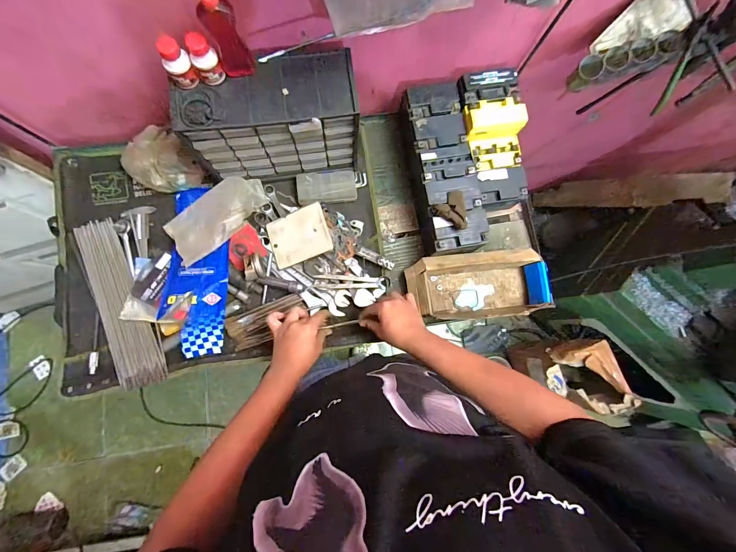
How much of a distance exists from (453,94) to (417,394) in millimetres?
615

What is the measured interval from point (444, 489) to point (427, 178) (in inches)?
21.46

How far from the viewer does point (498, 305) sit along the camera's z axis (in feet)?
2.367

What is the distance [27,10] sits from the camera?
45.9 centimetres

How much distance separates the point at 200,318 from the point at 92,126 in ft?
1.542

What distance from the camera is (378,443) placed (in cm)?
29.3

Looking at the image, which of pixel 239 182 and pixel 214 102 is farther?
pixel 239 182

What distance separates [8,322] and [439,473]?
1.788 m

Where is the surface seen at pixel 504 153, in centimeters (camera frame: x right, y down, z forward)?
(28.4, -25.5, 68.2)

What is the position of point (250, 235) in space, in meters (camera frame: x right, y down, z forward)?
(-0.237, -0.082, 0.659)

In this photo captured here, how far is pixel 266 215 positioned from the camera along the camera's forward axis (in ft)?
2.295

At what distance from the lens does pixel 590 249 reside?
1312mm

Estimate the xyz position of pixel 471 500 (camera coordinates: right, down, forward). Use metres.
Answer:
(0.071, 0.152, 0.223)

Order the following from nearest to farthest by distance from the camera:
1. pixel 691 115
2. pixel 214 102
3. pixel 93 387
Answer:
pixel 214 102 < pixel 93 387 < pixel 691 115

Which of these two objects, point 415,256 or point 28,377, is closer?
point 415,256

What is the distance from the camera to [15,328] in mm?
1290

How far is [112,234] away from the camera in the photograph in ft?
2.176

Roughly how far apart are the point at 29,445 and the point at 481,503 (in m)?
1.792

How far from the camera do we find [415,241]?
72.6 centimetres

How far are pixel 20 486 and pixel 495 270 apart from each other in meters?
1.849

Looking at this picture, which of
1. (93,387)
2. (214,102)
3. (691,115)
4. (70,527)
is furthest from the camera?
(70,527)

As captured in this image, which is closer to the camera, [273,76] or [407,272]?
[273,76]

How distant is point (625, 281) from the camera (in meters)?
0.966
